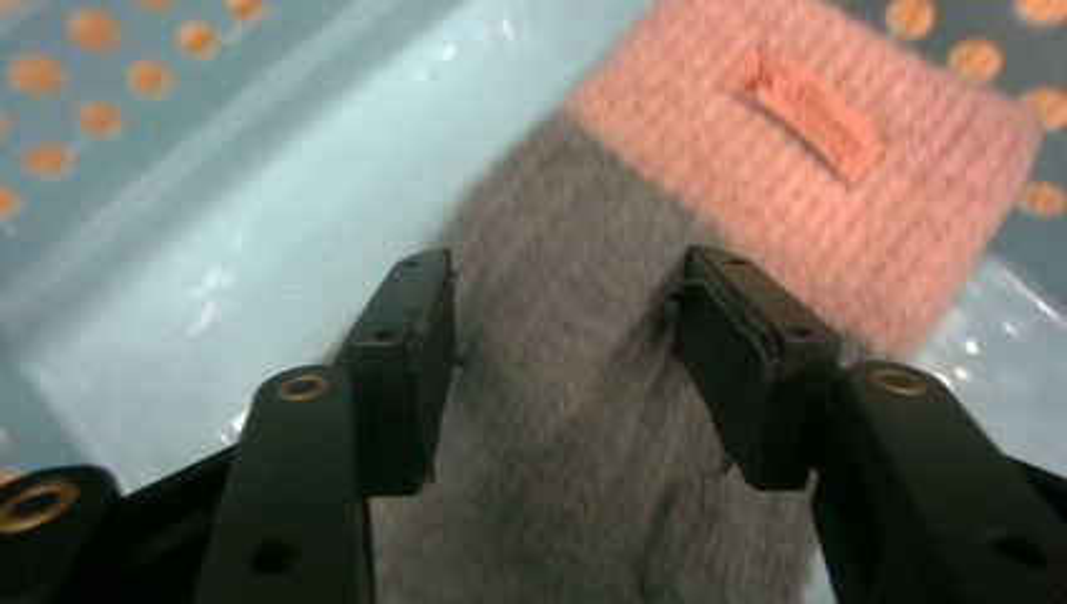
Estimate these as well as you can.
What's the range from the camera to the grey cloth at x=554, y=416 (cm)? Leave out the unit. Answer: 10.1
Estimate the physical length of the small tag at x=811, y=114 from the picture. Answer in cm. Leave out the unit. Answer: 3.2
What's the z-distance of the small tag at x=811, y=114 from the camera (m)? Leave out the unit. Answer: 0.104
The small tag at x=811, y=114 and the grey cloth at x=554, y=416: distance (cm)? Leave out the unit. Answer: 7.5
